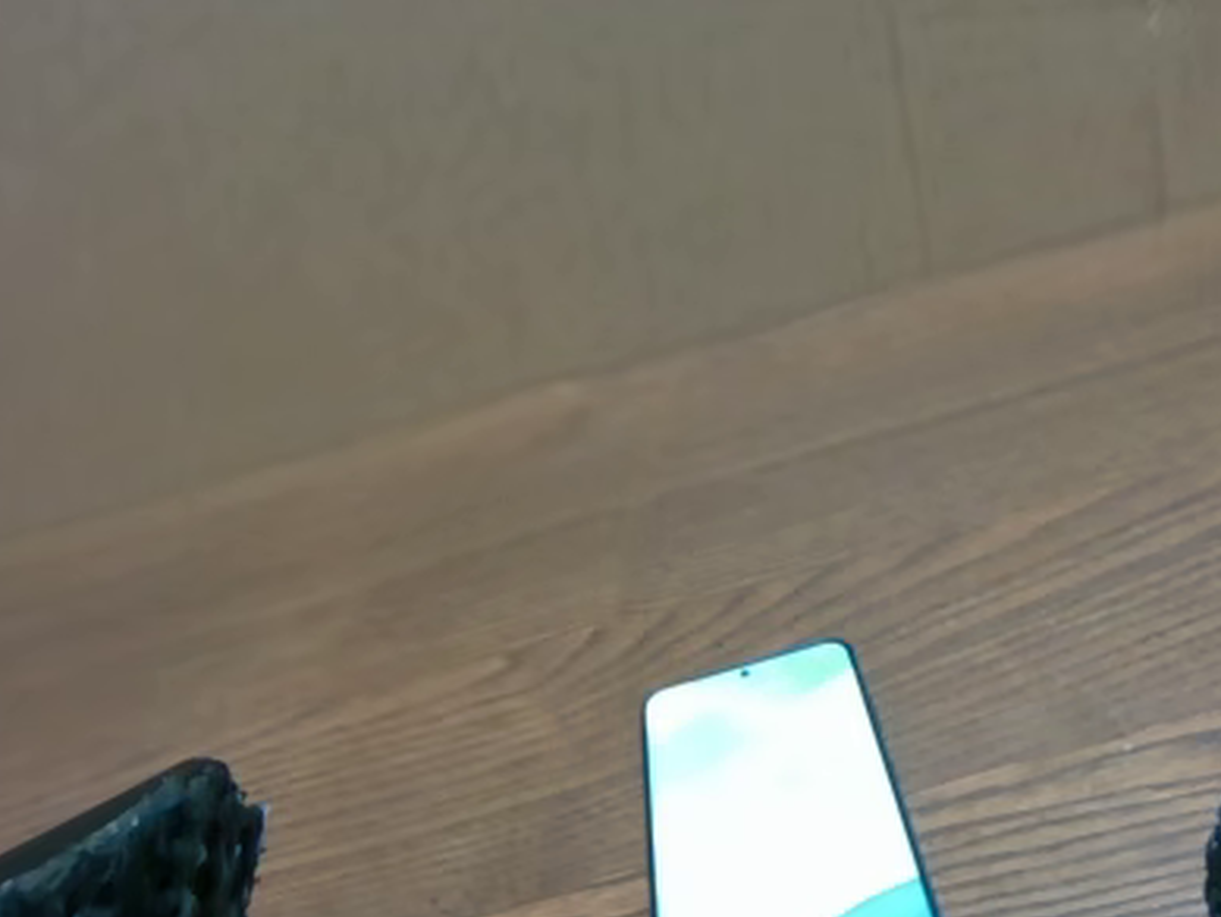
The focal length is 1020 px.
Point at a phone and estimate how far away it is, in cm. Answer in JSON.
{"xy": [795, 912], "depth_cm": 26.7}
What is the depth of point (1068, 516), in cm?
39.4
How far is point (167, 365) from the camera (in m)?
0.60
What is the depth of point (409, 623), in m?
0.44
